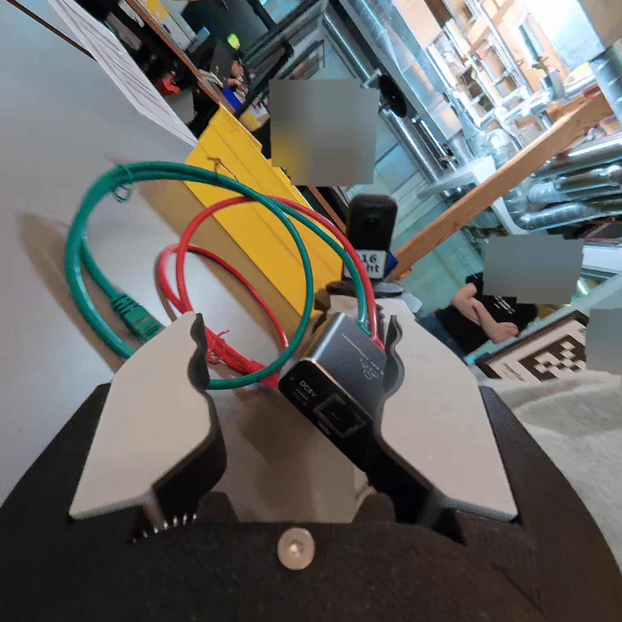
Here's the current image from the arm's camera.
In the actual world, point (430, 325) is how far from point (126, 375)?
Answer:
7.9 ft
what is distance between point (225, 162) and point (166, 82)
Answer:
11.6 ft
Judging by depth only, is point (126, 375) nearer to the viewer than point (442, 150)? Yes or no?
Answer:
yes
